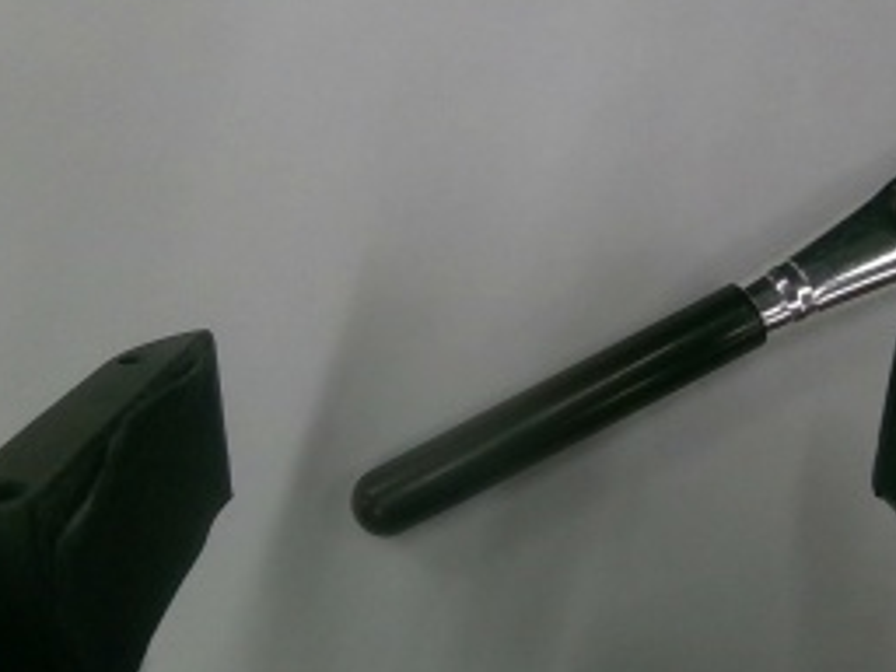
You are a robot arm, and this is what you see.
> The brush handle at (712, 330) — real length?
Around 7.4 centimetres, longest side.
> Do you know how wide the brush handle at (712, 330) is?
1.1 centimetres wide.
